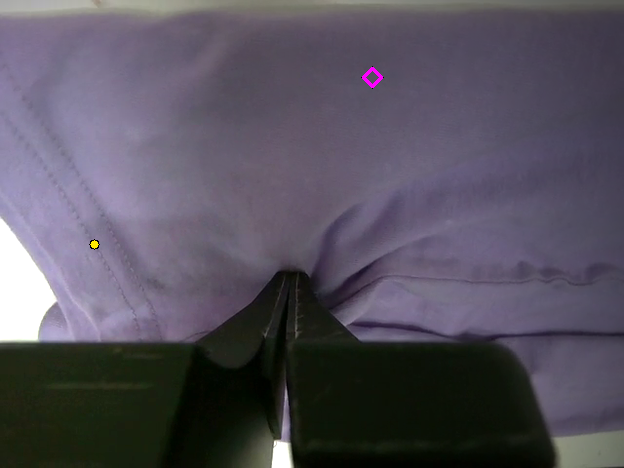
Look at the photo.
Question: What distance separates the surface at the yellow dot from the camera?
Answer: Looking through the camera, the surface at the yellow dot is about 0.138 m away.

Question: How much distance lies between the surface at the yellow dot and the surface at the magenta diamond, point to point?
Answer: The distance of the surface at the yellow dot from the surface at the magenta diamond is about 0.111 m.

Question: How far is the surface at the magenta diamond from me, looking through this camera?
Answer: The estimated depth of the surface at the magenta diamond from the camera is 0.108 m.

